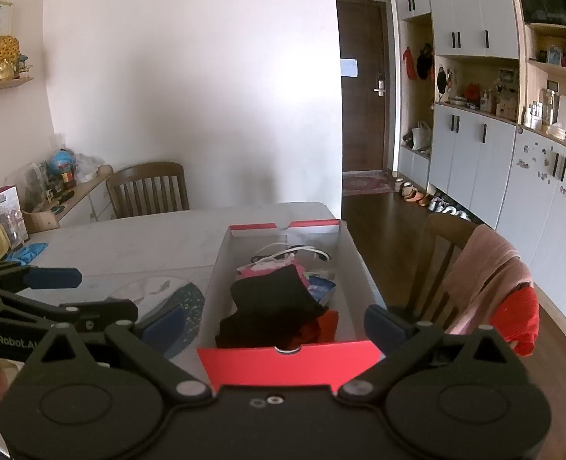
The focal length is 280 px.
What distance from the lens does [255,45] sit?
3.903 ft

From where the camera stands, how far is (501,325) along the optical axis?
40.7cm

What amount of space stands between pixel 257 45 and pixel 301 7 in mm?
313

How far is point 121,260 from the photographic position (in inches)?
24.58

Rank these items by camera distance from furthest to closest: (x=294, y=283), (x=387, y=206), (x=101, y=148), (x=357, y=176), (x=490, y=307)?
1. (x=357, y=176)
2. (x=387, y=206)
3. (x=101, y=148)
4. (x=490, y=307)
5. (x=294, y=283)

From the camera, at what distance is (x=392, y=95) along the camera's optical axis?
2.742m

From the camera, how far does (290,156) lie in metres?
1.483

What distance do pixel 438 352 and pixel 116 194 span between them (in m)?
1.603

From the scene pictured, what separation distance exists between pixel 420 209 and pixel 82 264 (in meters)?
2.581

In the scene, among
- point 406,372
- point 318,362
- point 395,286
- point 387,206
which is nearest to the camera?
point 406,372

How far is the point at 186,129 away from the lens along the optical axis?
1343 mm

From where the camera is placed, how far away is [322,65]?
4.154ft

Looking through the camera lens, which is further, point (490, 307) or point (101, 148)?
point (101, 148)

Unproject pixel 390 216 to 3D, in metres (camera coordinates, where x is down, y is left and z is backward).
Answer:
(-0.122, -0.934, -2.339)

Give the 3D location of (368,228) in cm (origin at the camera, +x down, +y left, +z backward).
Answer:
(-1.7, -67.9, -217.2)

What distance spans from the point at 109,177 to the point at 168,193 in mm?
348

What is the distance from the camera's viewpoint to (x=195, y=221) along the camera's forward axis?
30.68 inches

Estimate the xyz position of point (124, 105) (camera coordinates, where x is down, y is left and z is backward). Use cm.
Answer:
(-66.7, 83.0, -122.2)

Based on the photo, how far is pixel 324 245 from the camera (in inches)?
20.96

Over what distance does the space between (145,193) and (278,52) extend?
39.72 inches

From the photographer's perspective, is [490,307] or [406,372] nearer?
[406,372]

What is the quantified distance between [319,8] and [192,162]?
107.0 cm

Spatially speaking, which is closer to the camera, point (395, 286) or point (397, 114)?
point (395, 286)
